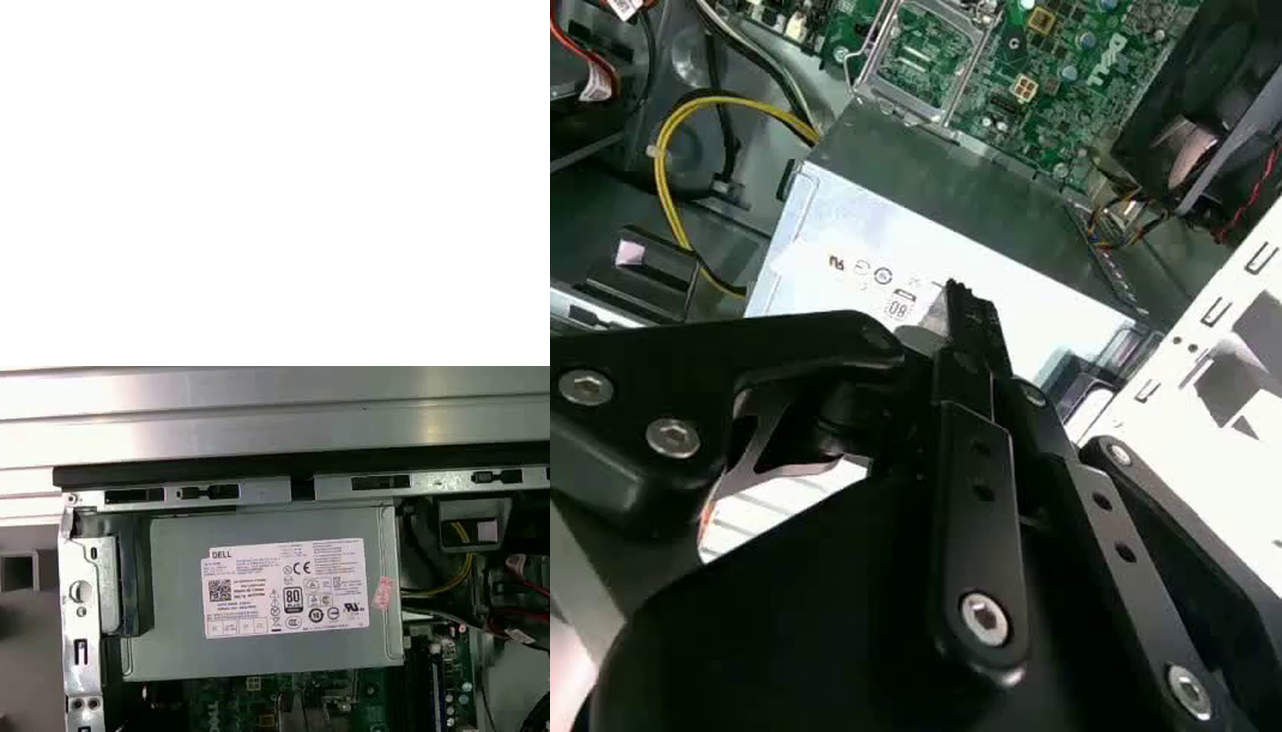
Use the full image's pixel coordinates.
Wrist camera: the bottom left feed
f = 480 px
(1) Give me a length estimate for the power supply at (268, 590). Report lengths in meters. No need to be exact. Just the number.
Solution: 0.11
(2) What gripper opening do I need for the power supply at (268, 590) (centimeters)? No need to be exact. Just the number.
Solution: 8
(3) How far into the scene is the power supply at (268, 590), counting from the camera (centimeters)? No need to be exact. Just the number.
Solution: 22
